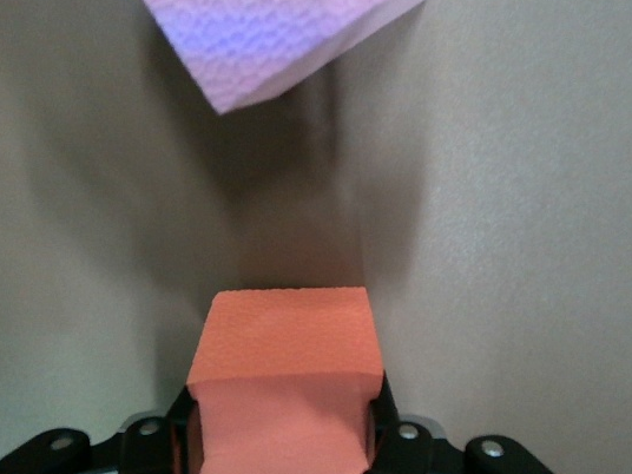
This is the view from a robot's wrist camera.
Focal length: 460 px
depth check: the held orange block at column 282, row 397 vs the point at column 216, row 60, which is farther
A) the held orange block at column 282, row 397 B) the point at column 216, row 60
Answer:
A)
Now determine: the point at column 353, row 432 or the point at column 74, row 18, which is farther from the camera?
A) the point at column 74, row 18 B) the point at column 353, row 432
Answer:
A)
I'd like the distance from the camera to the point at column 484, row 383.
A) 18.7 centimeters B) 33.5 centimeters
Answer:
A)
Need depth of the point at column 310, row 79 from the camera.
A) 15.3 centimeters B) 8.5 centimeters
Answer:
A)
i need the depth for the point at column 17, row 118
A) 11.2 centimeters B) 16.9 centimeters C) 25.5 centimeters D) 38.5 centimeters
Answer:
B)
